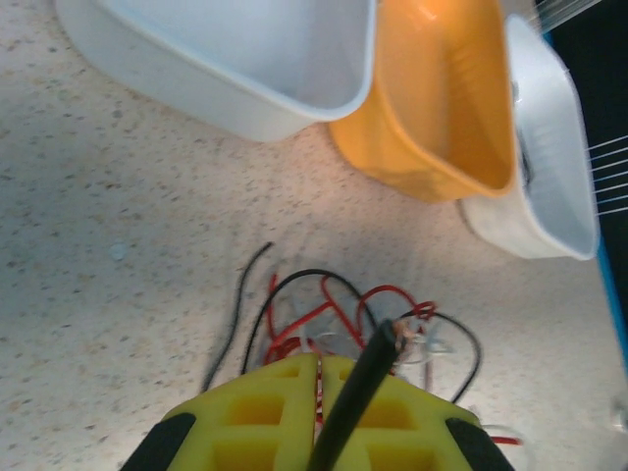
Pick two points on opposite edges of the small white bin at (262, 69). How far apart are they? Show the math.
Physical span ~ 13.9 cm
Edge pixels: (103, 70), (371, 70)
Span in pixels = 371 - 103 = 268 px
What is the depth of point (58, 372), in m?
0.16
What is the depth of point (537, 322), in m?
0.41
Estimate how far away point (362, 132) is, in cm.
24.6
